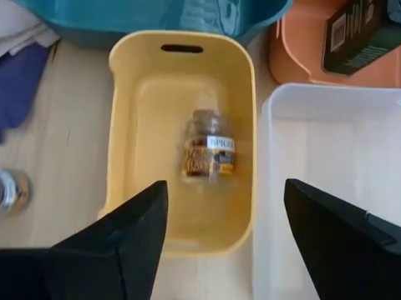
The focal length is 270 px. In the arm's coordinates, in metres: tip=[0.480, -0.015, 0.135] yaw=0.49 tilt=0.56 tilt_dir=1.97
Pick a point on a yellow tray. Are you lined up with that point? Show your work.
Yellow tray: at (124, 167)
Where the gripper would land: (201, 201)
Error right in the picture ≈ -0.065 m
Error up in the picture ≈ 0.028 m
Picture right, in the arm's axes = (cos(yaw), sin(yaw)) = (cos(0.49), sin(0.49)) = (0.882, 0.471)
Picture up, in the arm's axes = (-sin(yaw), cos(yaw)) = (-0.471, 0.882)
Move = error right × picture right + error up × picture up = -0.065 × (0.882, 0.471) + 0.028 × (-0.471, 0.882) = (-0.071, -0.006) m
Target = tip + move = (0.480, -0.015) + (-0.071, -0.006) = (0.409, -0.021) m
Distance to move = √((-0.071)² + (-0.006)²) = 0.071 m
Lined up (within 0.02 m)? 0.071 ≥ 0.02, so no
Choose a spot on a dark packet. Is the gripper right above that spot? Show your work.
Dark packet: at (362, 25)
Where the gripper would land: (201, 201)
Error right in the picture ≈ 0.122 m
Error up in the picture ≈ 0.135 m
Picture right, in the arm's axes = (cos(yaw), sin(yaw)) = (cos(0.49), sin(0.49)) = (0.882, 0.471)
Picture up, in the arm's axes = (-sin(yaw), cos(yaw)) = (-0.471, 0.882)
Move = error right × picture right + error up × picture up = 0.122 × (0.882, 0.471) + 0.135 × (-0.471, 0.882) = (0.044, 0.177) m
Target = tip + move = (0.480, -0.015) + (0.044, 0.177) = (0.524, 0.162) m
Distance to move = √(0.044² + 0.177²) = 0.182 m
Lined up (within 0.02 m)? 0.182 ≥ 0.02, so no
